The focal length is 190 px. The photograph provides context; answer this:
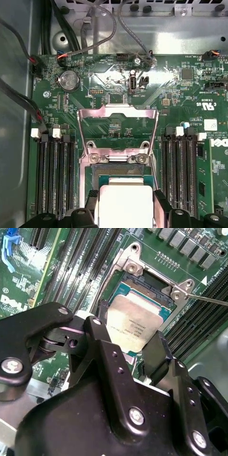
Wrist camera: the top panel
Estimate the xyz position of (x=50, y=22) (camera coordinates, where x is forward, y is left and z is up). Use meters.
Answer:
(0.226, 0.077, 0.110)

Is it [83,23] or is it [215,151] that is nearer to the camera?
[215,151]

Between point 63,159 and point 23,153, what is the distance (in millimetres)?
40

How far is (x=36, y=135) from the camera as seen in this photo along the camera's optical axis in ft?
0.57

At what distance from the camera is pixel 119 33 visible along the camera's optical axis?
217 millimetres

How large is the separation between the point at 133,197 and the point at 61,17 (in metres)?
0.21

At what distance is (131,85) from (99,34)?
0.08 m

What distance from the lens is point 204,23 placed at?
0.710 feet

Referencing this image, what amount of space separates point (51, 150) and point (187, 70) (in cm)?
16.3

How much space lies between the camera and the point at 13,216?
169 millimetres

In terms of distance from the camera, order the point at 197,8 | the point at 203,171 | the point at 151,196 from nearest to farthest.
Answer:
the point at 151,196
the point at 203,171
the point at 197,8

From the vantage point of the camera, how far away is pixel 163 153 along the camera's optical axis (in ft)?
0.61

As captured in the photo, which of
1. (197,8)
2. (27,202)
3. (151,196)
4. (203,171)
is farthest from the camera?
(197,8)

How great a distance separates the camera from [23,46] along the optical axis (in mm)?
167

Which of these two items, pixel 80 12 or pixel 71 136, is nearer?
pixel 71 136

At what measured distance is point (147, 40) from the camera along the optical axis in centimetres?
21.6

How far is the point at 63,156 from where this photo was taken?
0.19 meters

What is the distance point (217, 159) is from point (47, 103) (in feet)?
0.60

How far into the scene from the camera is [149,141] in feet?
0.62

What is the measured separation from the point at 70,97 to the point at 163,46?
0.392 ft

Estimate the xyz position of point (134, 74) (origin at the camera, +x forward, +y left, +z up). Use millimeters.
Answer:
(187, -20, 39)

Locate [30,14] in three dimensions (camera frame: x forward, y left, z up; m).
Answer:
(0.199, 0.088, 0.105)
